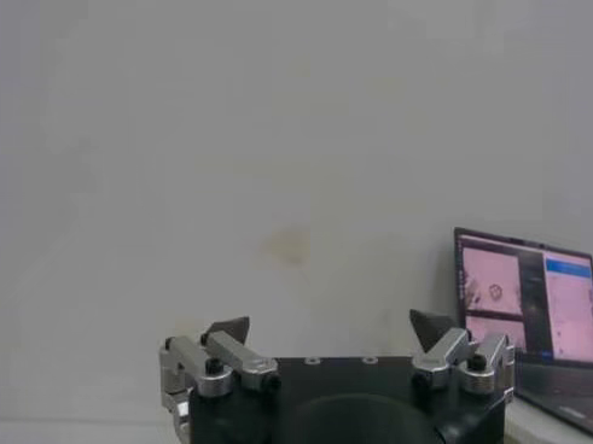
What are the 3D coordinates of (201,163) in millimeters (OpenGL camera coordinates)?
(-158, 97, -670)

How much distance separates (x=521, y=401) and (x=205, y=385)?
543 mm

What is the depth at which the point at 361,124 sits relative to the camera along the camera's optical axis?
735mm

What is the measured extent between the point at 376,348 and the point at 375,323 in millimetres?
46

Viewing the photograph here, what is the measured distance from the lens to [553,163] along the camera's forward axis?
0.844 m

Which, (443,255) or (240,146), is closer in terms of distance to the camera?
(240,146)

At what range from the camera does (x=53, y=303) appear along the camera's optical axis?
62.3 cm

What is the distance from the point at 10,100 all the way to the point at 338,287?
23.89 inches

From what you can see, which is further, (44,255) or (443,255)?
(443,255)

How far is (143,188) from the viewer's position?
2.138 feet

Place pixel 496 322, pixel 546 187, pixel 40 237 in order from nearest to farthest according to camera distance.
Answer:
1. pixel 40 237
2. pixel 496 322
3. pixel 546 187

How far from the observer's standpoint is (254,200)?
2.261 feet

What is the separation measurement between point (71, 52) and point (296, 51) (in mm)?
362

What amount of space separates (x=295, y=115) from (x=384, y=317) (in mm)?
409

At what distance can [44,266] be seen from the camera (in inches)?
24.58

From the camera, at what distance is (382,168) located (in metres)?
0.746

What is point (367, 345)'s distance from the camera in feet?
2.421

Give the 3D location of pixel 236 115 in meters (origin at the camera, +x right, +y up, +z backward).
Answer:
(-0.102, 0.181, -0.682)

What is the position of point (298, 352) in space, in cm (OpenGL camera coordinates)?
(0.5, -23.3, -70.5)

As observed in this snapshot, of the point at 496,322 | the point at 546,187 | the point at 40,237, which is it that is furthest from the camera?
the point at 546,187

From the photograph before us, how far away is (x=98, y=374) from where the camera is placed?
2.076ft

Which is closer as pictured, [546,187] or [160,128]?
[160,128]

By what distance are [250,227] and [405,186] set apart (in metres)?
0.305
